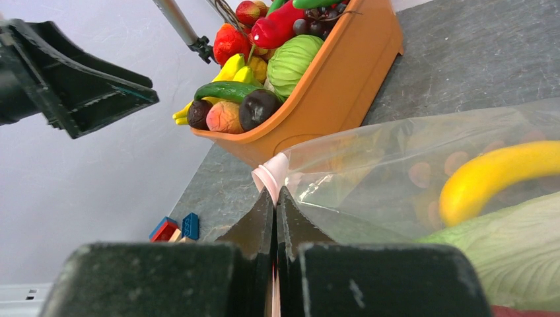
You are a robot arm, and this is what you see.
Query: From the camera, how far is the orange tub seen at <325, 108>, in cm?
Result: Estimated at 38cm.
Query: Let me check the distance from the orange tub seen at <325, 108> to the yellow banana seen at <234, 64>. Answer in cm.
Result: Estimated: 16cm.
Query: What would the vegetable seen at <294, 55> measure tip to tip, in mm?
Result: Maybe 80mm.
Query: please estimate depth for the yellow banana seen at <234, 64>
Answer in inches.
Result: About 17in from the camera.
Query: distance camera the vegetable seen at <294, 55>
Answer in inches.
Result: Looks like 14in.
